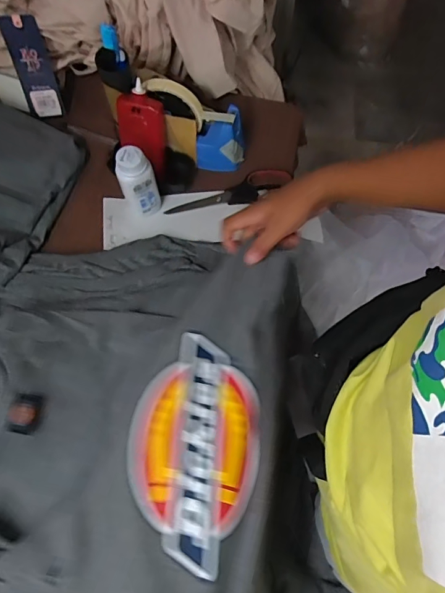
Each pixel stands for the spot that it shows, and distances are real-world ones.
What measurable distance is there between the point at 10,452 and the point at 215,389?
22.8 centimetres

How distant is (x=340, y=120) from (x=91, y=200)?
1322 millimetres

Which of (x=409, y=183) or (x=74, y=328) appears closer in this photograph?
(x=409, y=183)

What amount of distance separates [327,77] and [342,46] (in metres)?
0.117

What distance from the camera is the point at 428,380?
0.758 feet

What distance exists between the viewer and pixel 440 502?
201 millimetres

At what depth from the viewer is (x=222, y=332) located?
454 mm

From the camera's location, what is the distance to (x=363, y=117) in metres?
1.608

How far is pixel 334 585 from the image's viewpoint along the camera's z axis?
20.83 inches

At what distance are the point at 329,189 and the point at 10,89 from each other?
1.618 feet

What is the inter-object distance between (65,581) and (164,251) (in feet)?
1.230

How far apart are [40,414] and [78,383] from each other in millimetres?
51

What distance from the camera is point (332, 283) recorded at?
2.486 ft

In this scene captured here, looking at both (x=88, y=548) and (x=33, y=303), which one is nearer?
(x=88, y=548)

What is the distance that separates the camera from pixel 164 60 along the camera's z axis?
593 mm

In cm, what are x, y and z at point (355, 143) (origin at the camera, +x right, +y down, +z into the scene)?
(52.1, -59.0, 158.4)

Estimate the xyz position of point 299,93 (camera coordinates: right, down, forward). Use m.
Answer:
(0.312, -0.809, 1.657)

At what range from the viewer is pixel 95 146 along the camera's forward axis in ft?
1.981

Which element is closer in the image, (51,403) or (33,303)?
(51,403)

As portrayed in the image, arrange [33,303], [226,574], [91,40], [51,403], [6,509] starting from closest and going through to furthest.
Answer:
1. [226,574]
2. [6,509]
3. [51,403]
4. [33,303]
5. [91,40]

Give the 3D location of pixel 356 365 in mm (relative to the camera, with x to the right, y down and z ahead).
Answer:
(128, 66, 373)

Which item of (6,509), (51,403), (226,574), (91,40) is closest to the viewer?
(226,574)

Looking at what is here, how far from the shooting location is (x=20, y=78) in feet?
1.928
